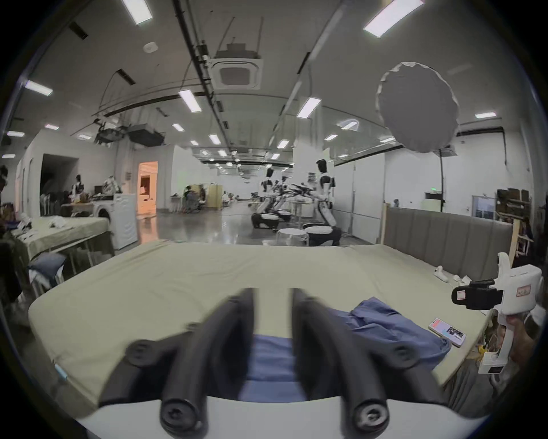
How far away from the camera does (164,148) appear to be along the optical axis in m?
5.82

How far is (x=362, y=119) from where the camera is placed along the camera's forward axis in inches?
267.37

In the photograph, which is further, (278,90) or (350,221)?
(278,90)

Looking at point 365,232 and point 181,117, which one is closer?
point 365,232

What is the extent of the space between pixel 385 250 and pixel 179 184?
26.804ft

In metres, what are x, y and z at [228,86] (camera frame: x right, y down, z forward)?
(-1.001, -2.929, 2.681)

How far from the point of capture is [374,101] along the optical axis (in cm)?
472.9

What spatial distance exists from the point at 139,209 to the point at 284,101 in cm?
835.2

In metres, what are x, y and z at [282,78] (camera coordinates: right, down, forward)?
(0.314, -5.172, 4.420)

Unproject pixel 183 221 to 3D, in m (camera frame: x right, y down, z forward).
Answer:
(-2.896, 0.054, 4.706)

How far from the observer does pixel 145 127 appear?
4.18m

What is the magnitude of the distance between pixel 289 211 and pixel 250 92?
5.29 m

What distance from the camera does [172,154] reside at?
19.540ft

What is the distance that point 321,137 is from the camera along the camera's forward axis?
19.971 feet

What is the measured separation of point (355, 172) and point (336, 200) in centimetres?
109.3

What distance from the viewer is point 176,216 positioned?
565.0 cm

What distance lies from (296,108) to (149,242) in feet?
24.85

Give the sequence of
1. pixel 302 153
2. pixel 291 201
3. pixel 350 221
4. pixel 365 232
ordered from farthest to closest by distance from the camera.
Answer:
pixel 302 153
pixel 291 201
pixel 350 221
pixel 365 232

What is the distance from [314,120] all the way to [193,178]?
670.4 centimetres

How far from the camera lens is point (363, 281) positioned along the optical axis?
636 millimetres

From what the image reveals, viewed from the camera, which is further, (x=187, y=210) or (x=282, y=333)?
(x=187, y=210)

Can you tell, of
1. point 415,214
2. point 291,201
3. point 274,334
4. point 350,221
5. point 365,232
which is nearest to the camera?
point 274,334

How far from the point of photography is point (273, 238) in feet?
11.01
